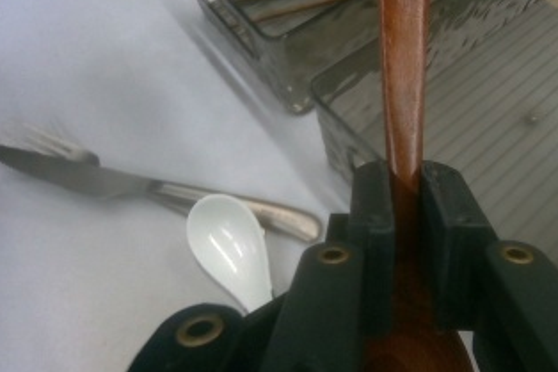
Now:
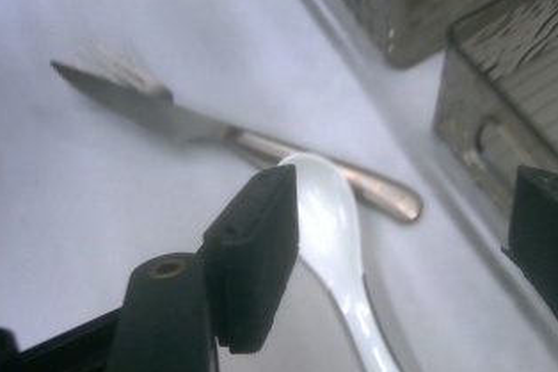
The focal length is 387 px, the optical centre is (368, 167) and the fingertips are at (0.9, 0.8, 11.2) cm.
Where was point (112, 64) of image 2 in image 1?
[39, 138]
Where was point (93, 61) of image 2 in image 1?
[19, 137]
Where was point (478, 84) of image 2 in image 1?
[337, 123]
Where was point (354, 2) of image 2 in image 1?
[253, 64]
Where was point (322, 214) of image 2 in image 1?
[233, 243]
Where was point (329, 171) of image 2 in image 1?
[238, 207]
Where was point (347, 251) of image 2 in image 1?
[257, 271]
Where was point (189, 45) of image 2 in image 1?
[112, 114]
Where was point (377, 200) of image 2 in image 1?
[283, 226]
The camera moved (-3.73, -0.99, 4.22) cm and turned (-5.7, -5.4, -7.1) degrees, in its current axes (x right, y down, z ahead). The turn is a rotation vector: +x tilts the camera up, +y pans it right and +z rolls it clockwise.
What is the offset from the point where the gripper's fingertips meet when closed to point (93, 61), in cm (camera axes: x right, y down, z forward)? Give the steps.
Same point in image 1: (19, 137)
Lens distortion: small
Without the rotation = (19, 137) rotated by (5.7, 5.4, 7.1) degrees = (83, 63)
Disparity in x = 83 - 93 = -10 px
Pixels from centre = 83 - 368 = -285 px
Depth = (focal length · move right - pixels from centre · move ahead) / disparity = (387 · (-3.73) - (-285) · 4.22) / (-10) = (-1443.51 - (-1202.7)) / (-10) = -240.81 / (-10) = 24.1 cm
Right of the camera = (x - centre x) · depth / focal length = (93 - 368) · 24.1 / 387 = -17.1 cm
Down from the camera = (y - centre y) · depth / focal length = (61 - 167) · 24.1 / 387 = -6.6 cm
From the fingertips = (right, down, depth) - fingertips = (-17.1, -6.6, 24.1) - (0.9, 0.8, 11.2) = (-18.0, -7.4, 12.9) cm
Between the fingers? no
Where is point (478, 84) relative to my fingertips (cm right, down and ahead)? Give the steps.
Same point in image 1: (337, 123)
Lens distortion: small
Without the rotation = (337, 123) rotated by (5.7, 5.4, 7.1) degrees = (381, 82)
Disparity in x = 381 - 478 = -97 px
Pixels from centre = 381 - 368 = 13 px
Depth = (focal length · move right - pixels from centre · move ahead) / disparity = (387 · (-3.73) - 13 · 4.22) / (-97) = (-1443.51 - 54.86) / (-97) = -1498.37 / (-97) = 15.4 cm
Right of the camera = (x - centre x) · depth / focal length = (478 - 368) · 15.4 / 387 = 4.4 cm
Down from the camera = (y - centre y) · depth / focal length = (84 - 167) · 15.4 / 387 = -3.3 cm
From the fingertips = (right, down, depth) - fingertips = (4.4, -3.3, 15.4) - (0.9, 0.8, 11.2) = (3.5, -4.1, 4.2) cm
Between the fingers? no
